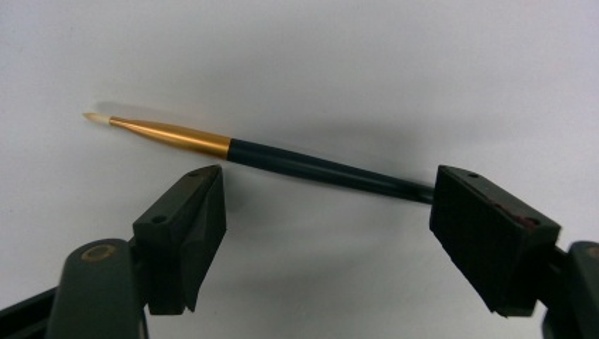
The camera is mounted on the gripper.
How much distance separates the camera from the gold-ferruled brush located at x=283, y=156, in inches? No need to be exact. 4in
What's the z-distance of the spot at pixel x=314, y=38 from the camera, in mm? 93mm
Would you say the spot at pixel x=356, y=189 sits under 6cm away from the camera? No
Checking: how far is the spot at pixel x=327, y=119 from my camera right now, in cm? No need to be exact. 10cm
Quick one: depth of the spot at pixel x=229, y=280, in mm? 115mm
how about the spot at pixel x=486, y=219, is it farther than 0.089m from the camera No
